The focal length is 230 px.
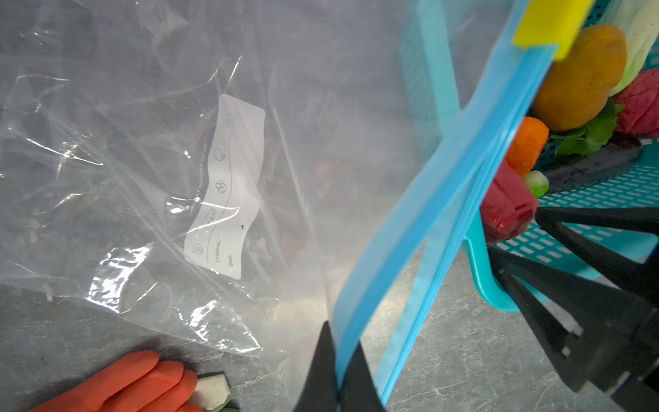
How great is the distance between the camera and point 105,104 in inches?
7.67

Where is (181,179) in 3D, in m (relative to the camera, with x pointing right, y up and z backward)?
(-0.138, 0.020, -0.210)

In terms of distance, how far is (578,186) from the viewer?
0.257 meters

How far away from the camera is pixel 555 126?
244 mm

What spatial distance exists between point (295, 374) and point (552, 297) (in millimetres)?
243

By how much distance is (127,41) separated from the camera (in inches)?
7.56

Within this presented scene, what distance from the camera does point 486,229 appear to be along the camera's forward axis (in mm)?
201

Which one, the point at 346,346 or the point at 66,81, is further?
the point at 66,81

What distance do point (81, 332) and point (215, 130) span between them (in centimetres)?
21.6

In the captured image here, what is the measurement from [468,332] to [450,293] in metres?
0.057

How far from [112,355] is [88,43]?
261mm

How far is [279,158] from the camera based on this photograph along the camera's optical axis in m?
0.219

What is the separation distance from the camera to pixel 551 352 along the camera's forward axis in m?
0.136

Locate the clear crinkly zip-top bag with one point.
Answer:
(142,179)

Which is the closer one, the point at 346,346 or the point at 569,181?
the point at 346,346

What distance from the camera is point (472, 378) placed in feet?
0.977

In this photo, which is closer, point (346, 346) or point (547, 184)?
point (346, 346)

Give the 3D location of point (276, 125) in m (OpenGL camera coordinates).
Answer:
(-0.053, 0.067, -0.216)
